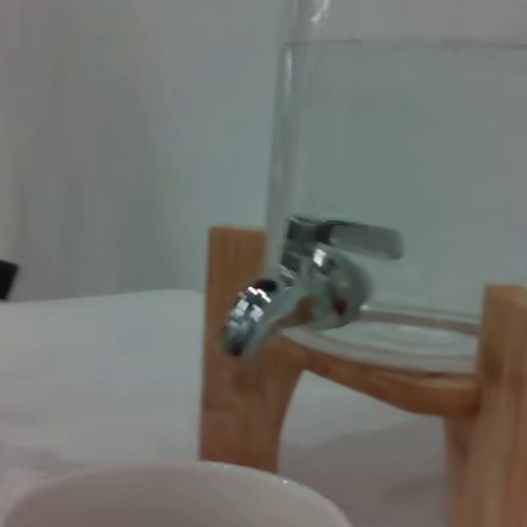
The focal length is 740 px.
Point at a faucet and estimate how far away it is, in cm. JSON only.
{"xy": [316, 288], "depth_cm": 29.4}
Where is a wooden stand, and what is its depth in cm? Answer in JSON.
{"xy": [496, 409], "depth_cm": 27.6}
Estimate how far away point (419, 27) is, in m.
0.282
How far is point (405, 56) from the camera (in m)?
0.284
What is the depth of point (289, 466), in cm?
45.4
